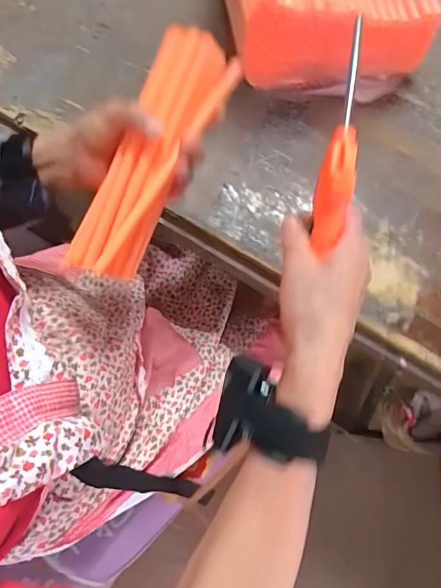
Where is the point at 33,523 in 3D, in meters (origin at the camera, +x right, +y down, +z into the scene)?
(-0.163, 0.200, 0.369)

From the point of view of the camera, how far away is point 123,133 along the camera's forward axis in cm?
34.0

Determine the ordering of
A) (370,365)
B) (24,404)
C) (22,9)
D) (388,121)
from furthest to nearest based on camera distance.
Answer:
(370,365), (22,9), (388,121), (24,404)

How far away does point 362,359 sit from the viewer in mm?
1086

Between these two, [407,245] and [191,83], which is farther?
[407,245]

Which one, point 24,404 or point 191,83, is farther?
point 191,83

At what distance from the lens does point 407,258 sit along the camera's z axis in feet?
1.511

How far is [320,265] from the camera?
29.2 centimetres

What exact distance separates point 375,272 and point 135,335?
271mm

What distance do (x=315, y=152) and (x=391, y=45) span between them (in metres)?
0.135

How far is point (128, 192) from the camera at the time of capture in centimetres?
35.4

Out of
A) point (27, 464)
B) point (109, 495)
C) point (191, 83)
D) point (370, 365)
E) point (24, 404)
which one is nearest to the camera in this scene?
point (27, 464)

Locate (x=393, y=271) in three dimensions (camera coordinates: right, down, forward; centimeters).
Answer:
(18.6, -2.4, 45.7)

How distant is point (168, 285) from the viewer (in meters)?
0.601

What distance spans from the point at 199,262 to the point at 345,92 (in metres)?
0.292

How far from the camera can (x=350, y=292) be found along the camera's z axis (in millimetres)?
290

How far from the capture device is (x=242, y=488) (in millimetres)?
271

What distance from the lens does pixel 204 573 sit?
0.259m

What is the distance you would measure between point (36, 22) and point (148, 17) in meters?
0.146

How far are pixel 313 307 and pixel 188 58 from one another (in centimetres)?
22.9

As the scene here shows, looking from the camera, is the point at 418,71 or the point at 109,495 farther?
the point at 418,71

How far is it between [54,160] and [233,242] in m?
0.192

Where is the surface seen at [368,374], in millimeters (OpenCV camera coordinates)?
(374, 203, 1080)
